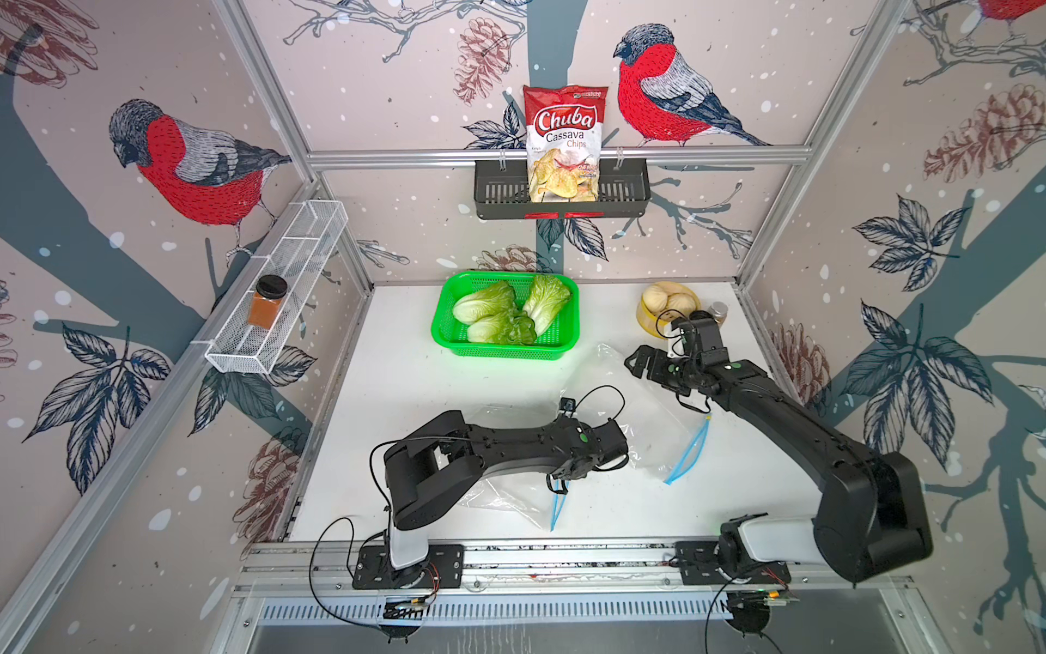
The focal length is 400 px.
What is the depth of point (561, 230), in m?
1.169
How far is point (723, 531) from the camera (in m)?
0.690
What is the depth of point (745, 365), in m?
0.632
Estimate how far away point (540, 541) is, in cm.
77.5
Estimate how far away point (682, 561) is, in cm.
74.7
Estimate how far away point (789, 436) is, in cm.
50.9
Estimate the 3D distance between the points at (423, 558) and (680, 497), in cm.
52.7
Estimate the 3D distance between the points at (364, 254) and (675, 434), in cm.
100.4
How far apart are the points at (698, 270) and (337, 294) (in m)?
1.084
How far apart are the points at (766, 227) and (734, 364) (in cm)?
65.5
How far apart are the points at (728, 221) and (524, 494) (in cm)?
93.5
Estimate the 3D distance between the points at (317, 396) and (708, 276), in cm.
119.2
